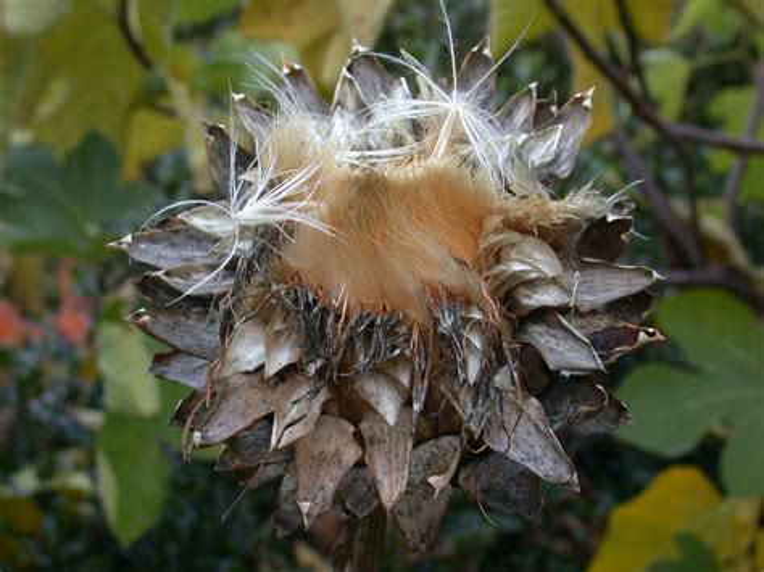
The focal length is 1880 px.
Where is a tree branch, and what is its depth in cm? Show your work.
Pixel: (656, 200)
Opposite edges: (614, 129), (697, 265)
Span in the image = sqrt((697 - 614)^2 + (265 - 129)^2) = 159 px
True span: about 5.7 cm
Depth = focal length * true span / span in the image = 1880 * 5.7 / 159 = 67.4 cm
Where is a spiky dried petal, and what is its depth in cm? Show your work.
Pixel: (423, 492)
Opposite edges: (411, 550), (440, 437)
Span in the image = sqrt((440 - 411)^2 + (550 - 437)^2) = 117 px
True span: about 2.5 cm
Depth = focal length * true span / span in the image = 1880 * 2.5 / 117 = 40.2 cm
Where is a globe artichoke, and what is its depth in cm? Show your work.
Pixel: (397, 297)
Opposite edges: (145, 331), (653, 273)
Span in the image = sqrt((653 - 145)^2 + (331 - 273)^2) = 511 px
True span: about 11.0 cm
Depth = focal length * true span / span in the image = 1880 * 11.0 / 511 = 40.5 cm
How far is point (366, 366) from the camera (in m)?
0.398
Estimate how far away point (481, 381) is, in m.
0.397
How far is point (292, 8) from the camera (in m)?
0.564
